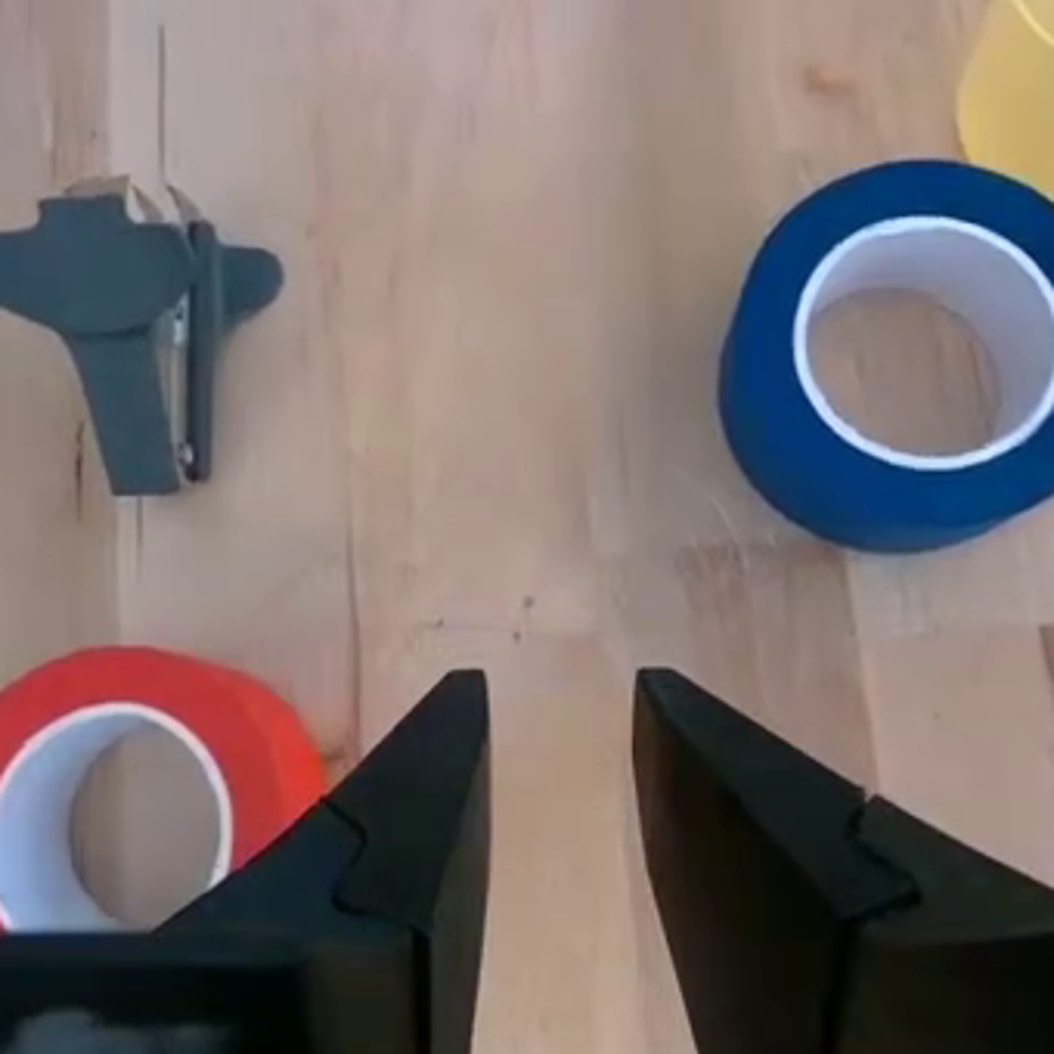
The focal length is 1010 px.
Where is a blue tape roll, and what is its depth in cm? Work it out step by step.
Pixel: (937, 230)
Opposite edges: (867, 546), (991, 175)
Size in the image = √((991 - 867)² + (546 - 175)²) = 391 px
Real size ≈ 6.3 cm
Distance from the camera = focal length · real size / size in the image = 1010 · 6.3 / 391 = 16.3 cm
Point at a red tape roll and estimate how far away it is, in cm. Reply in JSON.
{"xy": [110, 692], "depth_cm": 16.4}
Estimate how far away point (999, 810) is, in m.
0.17
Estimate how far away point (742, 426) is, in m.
0.16
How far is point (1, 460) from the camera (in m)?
0.20
